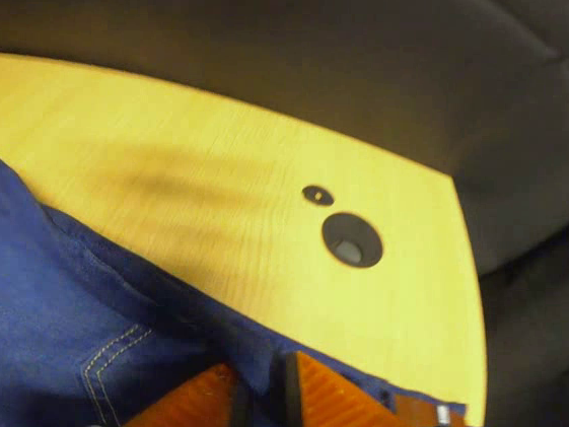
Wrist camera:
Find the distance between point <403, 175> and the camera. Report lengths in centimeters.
33.1
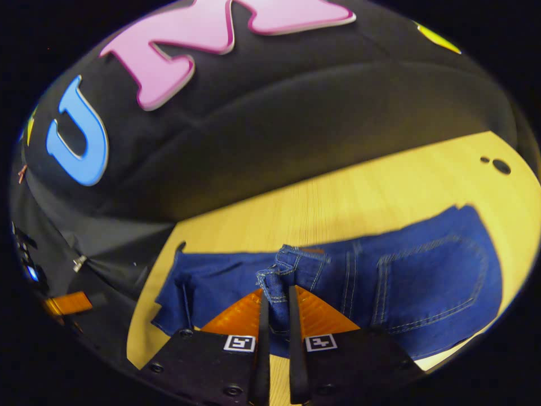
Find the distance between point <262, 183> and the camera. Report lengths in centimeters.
42.8
